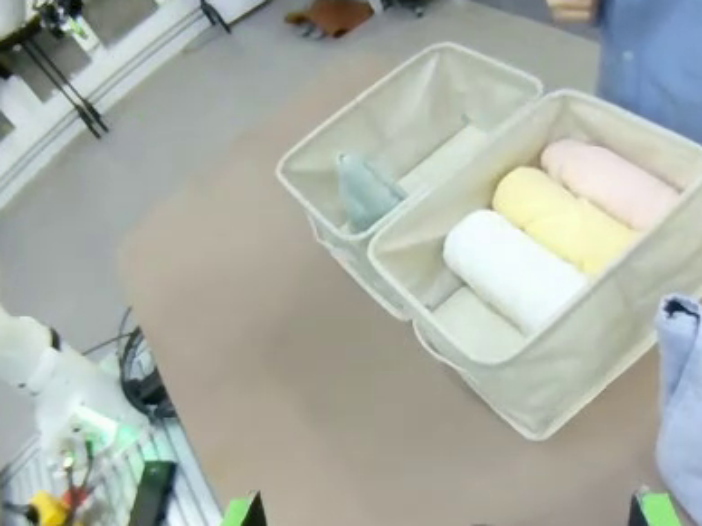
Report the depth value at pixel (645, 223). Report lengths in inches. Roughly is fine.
Depth: 23 inches.
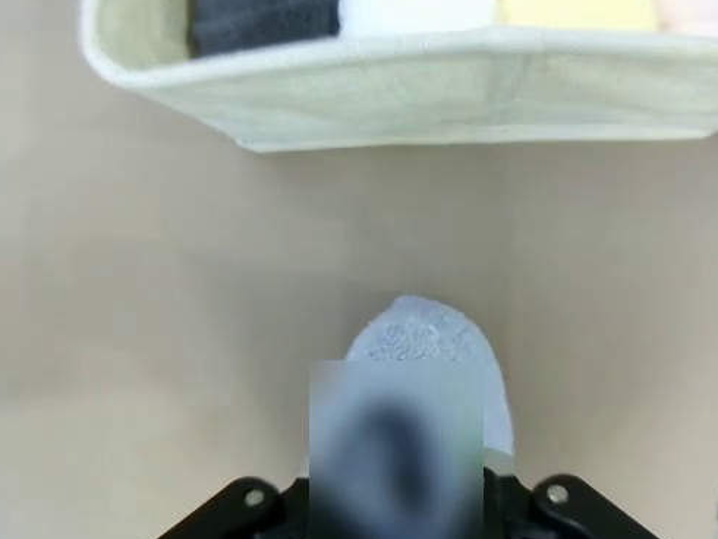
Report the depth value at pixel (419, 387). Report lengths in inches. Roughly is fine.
Depth: 4 inches.
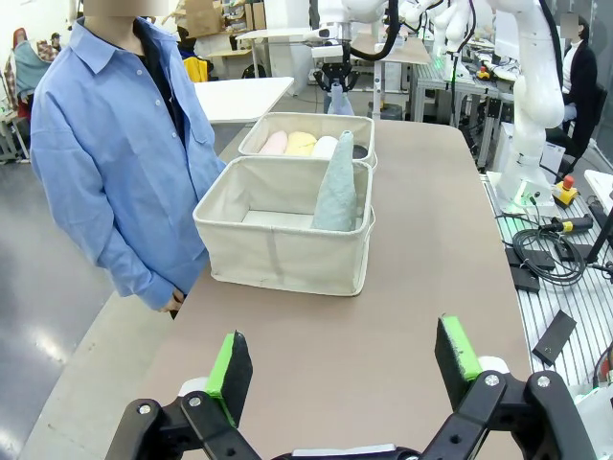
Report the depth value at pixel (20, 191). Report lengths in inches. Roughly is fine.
Depth: 113 inches.
